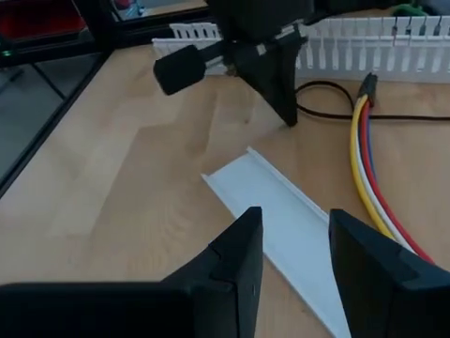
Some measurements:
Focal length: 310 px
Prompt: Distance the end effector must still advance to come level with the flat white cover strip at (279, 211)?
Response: Approx. 11.5 centimetres

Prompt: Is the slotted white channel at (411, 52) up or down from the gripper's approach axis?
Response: Up

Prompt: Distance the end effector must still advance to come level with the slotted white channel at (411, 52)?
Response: Approx. 23.5 centimetres

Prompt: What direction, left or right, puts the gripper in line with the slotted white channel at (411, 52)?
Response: Right

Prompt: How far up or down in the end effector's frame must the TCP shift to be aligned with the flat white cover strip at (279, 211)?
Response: Down by 5.8 centimetres

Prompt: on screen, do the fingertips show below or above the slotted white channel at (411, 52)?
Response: Below

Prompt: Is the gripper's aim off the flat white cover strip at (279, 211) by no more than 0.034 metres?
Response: No

